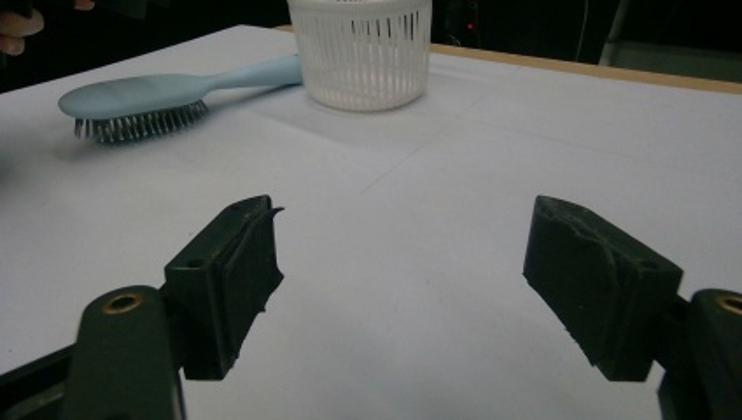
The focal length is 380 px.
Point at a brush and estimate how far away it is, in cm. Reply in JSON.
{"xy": [135, 109], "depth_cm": 31.5}
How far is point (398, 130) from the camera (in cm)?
31.8
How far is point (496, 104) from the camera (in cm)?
34.6
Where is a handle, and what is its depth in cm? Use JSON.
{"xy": [277, 72], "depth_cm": 39.4}
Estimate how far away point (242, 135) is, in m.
0.330
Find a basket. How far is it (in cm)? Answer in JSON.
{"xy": [361, 37], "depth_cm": 30.1}
